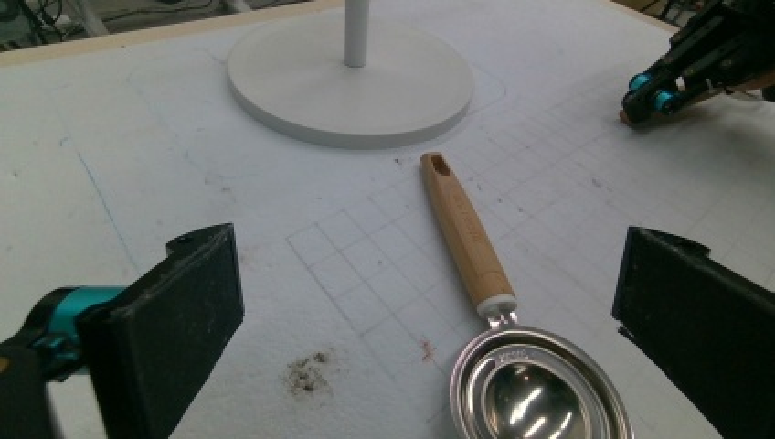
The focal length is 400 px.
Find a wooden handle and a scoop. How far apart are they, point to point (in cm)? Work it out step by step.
Wooden handle: at (474, 256), depth ≈ 20.5 cm
Scoop: at (530, 388), depth ≈ 17.2 cm
Difference across the image ≈ 5.7 cm
Depth difference = 20.5 - 17.2 = 3.3 cm
Distance = √(difference across the image² + depth difference²) = √(5.7² + 3.3²) = 6.6 cm
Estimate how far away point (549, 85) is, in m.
0.382
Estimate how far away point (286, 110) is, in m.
0.287
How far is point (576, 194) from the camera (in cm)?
27.7
